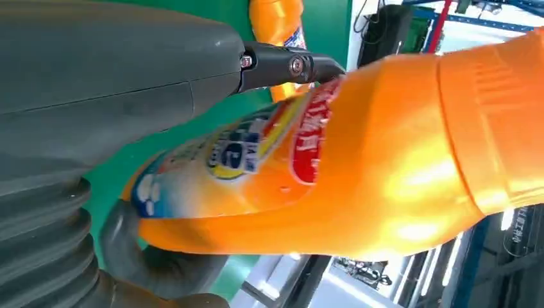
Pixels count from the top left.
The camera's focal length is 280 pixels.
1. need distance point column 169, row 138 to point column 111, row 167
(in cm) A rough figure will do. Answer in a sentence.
The vector from point column 169, row 138 to point column 111, row 167 has a length of 8 cm.
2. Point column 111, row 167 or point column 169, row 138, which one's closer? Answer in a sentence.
In the depth comparison of point column 169, row 138 and point column 111, row 167, the closer one is point column 111, row 167.
